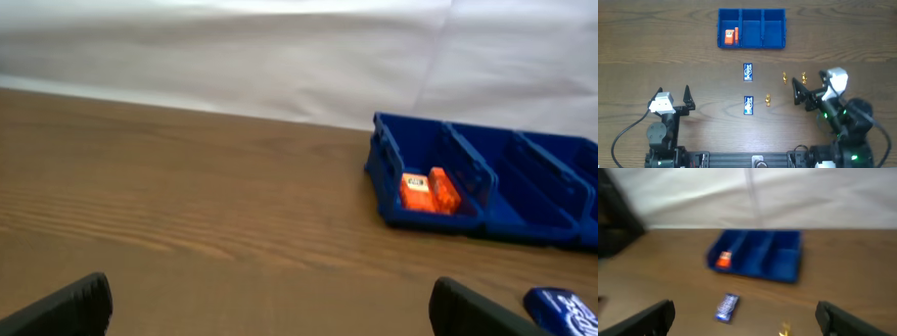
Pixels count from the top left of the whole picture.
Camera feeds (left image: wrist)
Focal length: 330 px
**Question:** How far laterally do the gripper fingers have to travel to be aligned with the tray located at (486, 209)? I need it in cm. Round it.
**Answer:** right 22 centimeters

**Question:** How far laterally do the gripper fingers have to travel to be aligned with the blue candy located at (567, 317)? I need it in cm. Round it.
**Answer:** right 24 centimeters

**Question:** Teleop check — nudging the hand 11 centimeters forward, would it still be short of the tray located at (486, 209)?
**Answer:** yep

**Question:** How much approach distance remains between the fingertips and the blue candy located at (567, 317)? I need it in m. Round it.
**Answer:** around 0.13 meters

